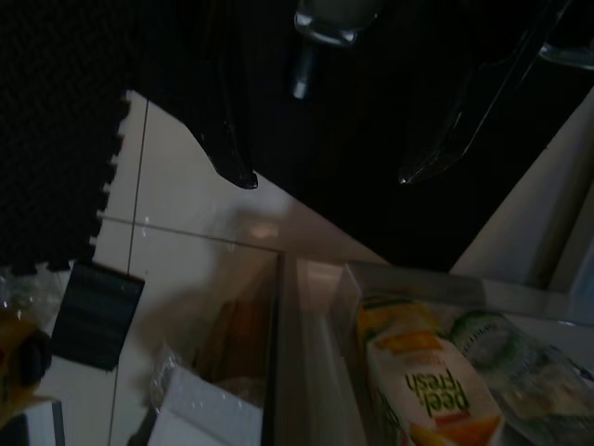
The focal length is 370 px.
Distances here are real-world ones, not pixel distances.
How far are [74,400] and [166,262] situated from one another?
0.35m

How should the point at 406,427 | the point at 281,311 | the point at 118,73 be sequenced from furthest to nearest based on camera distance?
the point at 118,73 → the point at 281,311 → the point at 406,427

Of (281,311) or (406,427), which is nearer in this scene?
(406,427)

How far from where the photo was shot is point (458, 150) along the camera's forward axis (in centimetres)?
8.7

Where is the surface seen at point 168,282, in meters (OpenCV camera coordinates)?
(-0.247, 0.104, 0.705)

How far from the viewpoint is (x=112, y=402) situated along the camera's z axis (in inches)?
29.48

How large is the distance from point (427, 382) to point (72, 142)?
601mm

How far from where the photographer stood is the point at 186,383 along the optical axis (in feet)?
1.20

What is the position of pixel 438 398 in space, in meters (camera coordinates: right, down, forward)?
(0.084, 0.100, 0.216)

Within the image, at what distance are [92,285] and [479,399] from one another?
675 millimetres

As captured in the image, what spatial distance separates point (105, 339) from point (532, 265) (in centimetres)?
85.2

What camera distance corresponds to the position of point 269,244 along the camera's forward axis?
0.70m

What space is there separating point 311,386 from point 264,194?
0.45 meters

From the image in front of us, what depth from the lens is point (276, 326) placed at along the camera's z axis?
383mm

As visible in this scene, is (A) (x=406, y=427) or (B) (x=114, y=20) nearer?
(A) (x=406, y=427)

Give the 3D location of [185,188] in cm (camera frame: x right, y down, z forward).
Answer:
(-20.4, -7.4, 66.9)

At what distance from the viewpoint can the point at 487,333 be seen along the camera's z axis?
0.30 metres

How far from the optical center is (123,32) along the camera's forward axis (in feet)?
1.85

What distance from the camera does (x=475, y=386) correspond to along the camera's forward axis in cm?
22.6

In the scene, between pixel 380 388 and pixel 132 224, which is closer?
pixel 380 388

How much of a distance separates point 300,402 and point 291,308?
0.529ft

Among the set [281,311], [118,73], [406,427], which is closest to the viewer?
[406,427]

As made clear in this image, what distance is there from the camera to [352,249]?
0.71 meters
